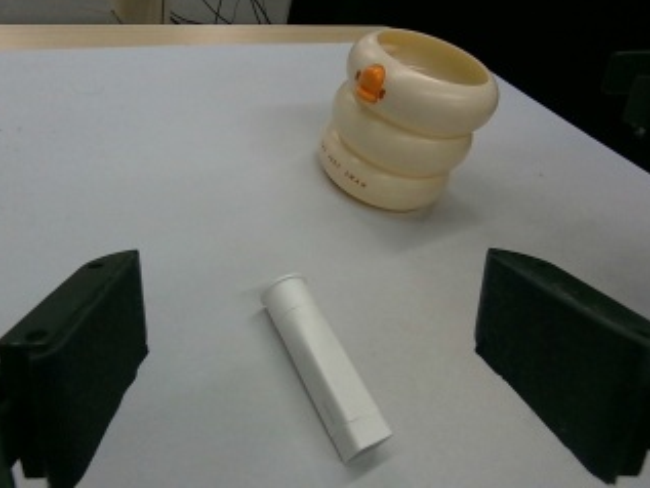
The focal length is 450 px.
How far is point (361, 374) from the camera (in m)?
0.227
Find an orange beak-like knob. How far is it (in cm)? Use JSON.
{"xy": [372, 74], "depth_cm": 26.8}
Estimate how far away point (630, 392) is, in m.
0.065
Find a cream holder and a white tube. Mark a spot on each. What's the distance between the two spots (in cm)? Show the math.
Cream holder: at (425, 85), depth ≈ 25.9 cm
White tube: at (347, 411), depth ≈ 18.9 cm
Gap across the image ≈ 17.4 cm
Depth gap = 25.9 - 18.9 = 7.0 cm
Total distance = √(gap across the image² + depth gap²) = √(17.4² + 7.0²) = 18.8 cm
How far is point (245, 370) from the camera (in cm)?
21.4
